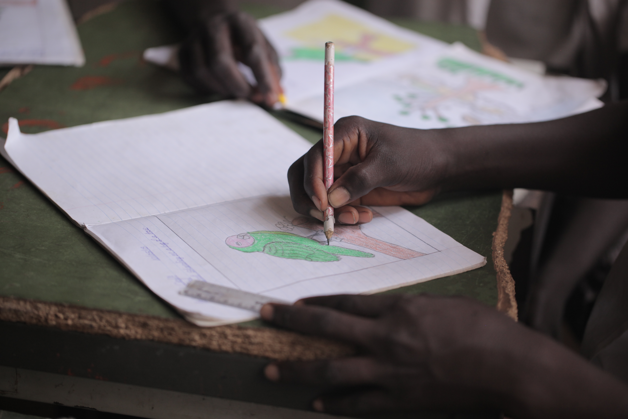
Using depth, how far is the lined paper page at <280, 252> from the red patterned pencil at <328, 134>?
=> 0.090 metres
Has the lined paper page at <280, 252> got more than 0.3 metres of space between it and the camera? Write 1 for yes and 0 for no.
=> 1
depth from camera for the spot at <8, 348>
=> 0.501 metres
